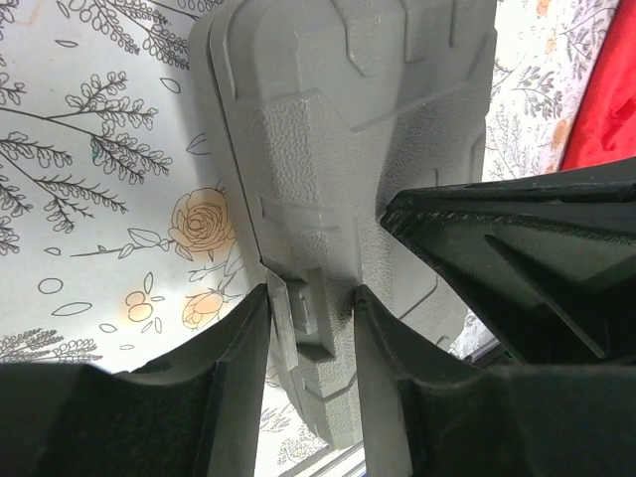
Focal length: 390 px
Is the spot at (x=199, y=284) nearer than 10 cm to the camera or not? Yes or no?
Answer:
no
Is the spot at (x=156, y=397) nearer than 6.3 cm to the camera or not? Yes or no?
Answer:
yes
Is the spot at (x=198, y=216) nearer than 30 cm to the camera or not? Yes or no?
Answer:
yes
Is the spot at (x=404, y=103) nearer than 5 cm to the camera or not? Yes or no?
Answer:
no
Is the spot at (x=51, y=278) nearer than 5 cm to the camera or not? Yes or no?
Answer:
no
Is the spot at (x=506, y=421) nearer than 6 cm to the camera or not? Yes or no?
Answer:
yes
